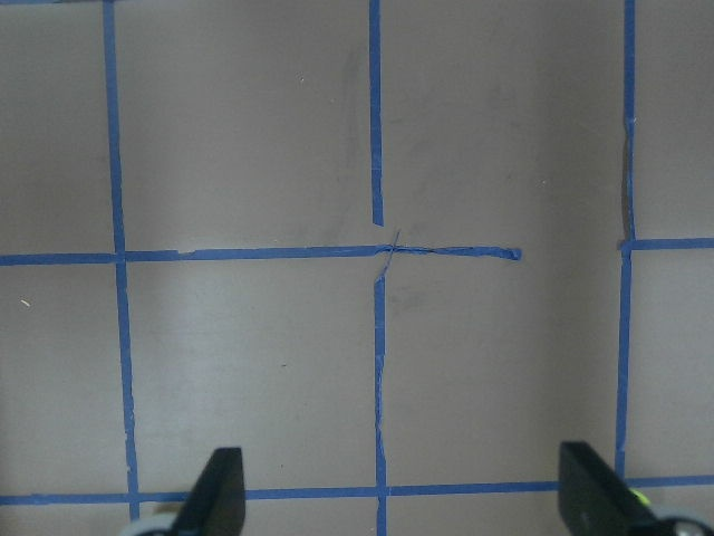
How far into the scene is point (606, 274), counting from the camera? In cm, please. About 49.7 centimeters
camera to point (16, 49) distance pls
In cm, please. About 47.2 centimeters
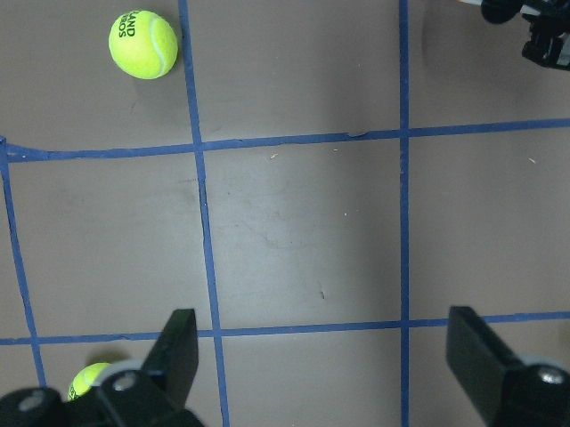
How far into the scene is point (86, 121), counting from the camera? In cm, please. About 48.4 centimeters
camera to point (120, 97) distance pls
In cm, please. About 47.8 centimeters
